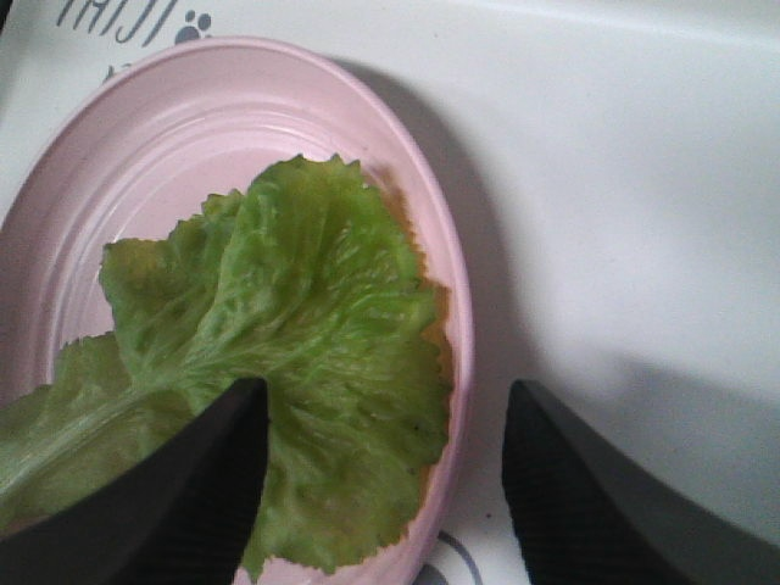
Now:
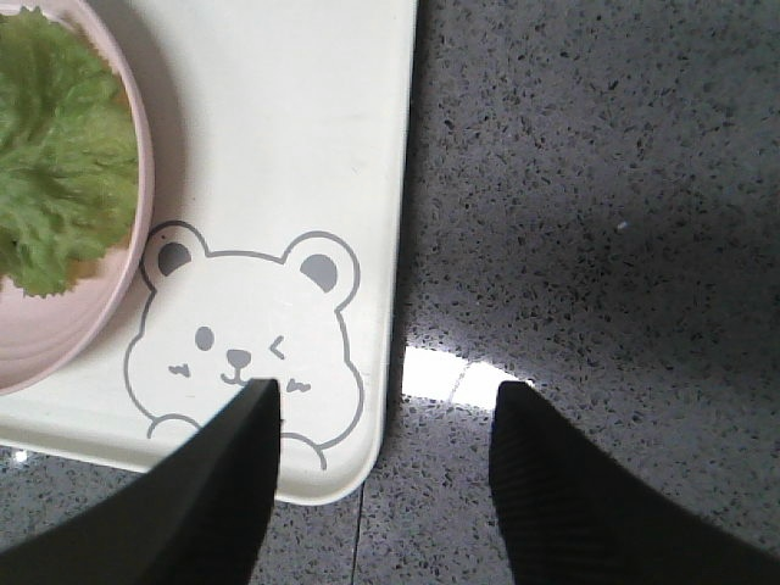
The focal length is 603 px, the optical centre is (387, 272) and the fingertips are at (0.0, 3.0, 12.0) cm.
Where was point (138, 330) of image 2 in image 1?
out of view
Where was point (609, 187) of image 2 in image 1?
out of view
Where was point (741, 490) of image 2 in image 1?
out of view
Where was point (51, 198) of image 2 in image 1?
[280, 438]
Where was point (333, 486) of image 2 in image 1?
out of view
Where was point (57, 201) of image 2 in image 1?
[288, 449]
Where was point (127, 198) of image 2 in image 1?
[387, 479]
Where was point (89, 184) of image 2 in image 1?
[340, 436]
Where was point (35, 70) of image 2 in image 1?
[320, 240]
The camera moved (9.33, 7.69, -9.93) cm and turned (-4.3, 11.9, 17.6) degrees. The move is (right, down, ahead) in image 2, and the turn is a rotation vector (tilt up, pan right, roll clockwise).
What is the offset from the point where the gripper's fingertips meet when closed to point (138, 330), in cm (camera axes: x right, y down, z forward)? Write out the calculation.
Match in image 1: out of view, so can't triangulate
Depth by eye ≈ 27.5 cm
Right of the camera ≈ -11.2 cm
Down from the camera ≈ 2.6 cm
From the fingertips = (right, down, depth) - fingertips = (-11.2, 2.6, 27.5) - (0.0, 3.0, 12.0) = (-11.2, -0.4, 15.5) cm
Between the fingers? no
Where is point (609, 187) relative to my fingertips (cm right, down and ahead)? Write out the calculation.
Match in image 1: out of view, so can't triangulate
Depth by eye ≈ 22.0 cm
Right of the camera = (x - centre x) × depth / focal length = (609 - 387) × 22.0 / 603 = 8.1 cm
Down from the camera = (y - centre y) × depth / focal length = (187 - 272) × 22.0 / 603 = -3.1 cm
From the fingertips = (right, down, depth) - fingertips = (8.1, -3.1, 22.0) - (0.0, 3.0, 12.0) = (8.1, -6.1, 10.0) cm
Between the fingers? no
